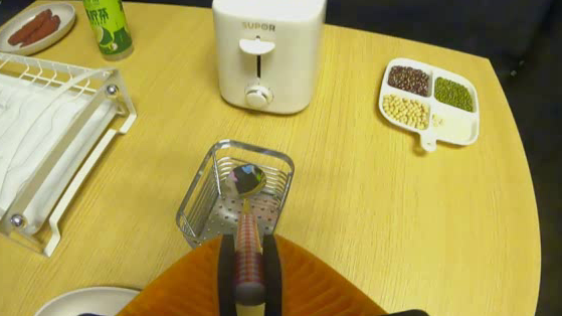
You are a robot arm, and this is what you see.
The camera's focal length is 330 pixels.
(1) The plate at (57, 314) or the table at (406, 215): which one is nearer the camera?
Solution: The plate
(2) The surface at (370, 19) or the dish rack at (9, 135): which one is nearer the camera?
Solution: The dish rack at (9, 135)
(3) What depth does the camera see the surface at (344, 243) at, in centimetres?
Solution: 32 centimetres
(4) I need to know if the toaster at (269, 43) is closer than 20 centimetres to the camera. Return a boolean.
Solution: False
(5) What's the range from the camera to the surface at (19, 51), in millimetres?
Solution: 447 millimetres
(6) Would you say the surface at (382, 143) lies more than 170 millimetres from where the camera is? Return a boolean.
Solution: True
